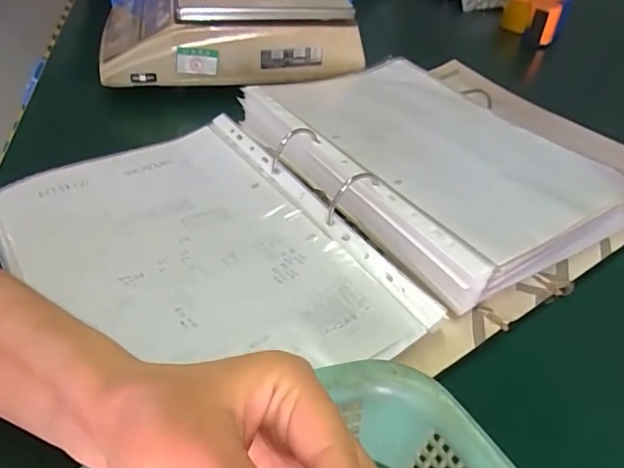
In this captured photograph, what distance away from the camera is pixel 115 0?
0.68 metres

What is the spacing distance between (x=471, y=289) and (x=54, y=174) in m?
0.35

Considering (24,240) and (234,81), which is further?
(234,81)

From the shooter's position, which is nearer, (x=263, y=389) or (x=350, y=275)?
(x=263, y=389)

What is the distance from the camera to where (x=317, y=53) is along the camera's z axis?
1.893 feet

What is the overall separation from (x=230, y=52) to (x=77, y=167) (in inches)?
9.01

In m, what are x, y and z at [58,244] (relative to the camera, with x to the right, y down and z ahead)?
(-0.197, 0.008, 0.366)

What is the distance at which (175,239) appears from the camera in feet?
1.25

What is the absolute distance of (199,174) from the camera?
0.44m

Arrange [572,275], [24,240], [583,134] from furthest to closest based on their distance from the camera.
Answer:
[583,134], [572,275], [24,240]

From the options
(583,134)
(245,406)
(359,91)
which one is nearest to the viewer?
(245,406)

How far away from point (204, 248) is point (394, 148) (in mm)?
202

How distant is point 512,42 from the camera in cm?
84.3

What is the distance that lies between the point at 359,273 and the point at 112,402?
0.23 meters

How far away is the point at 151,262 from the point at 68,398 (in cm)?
17.9

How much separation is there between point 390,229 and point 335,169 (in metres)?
0.08

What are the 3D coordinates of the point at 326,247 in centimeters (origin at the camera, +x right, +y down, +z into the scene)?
(1.0, 1.1, 38.9)

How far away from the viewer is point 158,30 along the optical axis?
525 mm

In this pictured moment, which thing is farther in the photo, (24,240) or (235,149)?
(235,149)

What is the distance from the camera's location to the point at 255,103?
0.49m

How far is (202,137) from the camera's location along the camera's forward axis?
484 millimetres

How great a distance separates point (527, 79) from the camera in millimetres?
826

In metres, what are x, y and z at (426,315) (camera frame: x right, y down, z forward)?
(0.077, 0.055, 0.345)
